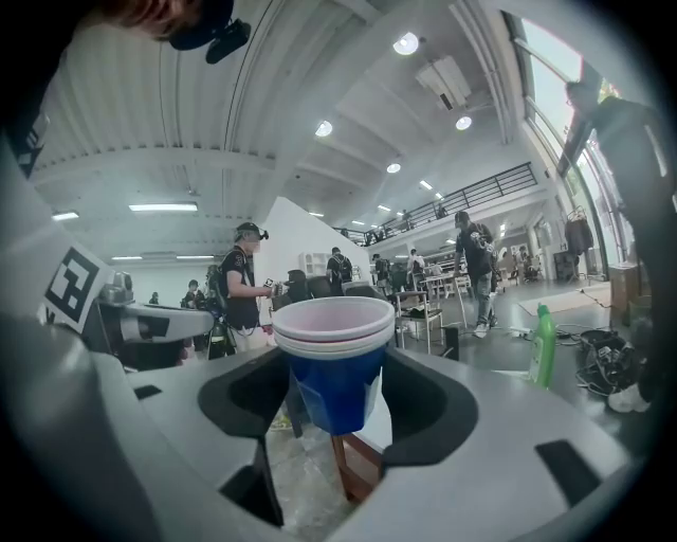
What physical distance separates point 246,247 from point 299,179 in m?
6.171

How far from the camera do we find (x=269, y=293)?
3.670 feet

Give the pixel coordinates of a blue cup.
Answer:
[333, 365]

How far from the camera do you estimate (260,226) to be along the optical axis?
123.62 inches

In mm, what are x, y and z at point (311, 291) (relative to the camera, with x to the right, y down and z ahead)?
(-366, 313, 2028)

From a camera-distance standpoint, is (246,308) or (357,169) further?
(357,169)

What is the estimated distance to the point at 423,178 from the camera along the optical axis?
525.1cm

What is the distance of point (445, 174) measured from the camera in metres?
4.626

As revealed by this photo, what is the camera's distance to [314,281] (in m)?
1.862

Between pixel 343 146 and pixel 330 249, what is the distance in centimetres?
385.0

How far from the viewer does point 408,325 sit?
250.0 cm

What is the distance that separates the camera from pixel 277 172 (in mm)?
1803

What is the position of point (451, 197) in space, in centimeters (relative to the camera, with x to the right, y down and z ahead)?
(394.4, -248.1, 471.1)

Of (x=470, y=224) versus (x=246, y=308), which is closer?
(x=246, y=308)

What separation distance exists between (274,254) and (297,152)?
8.266 feet

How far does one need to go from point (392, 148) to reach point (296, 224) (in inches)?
185.39

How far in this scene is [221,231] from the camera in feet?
11.705

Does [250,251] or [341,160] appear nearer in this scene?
[250,251]
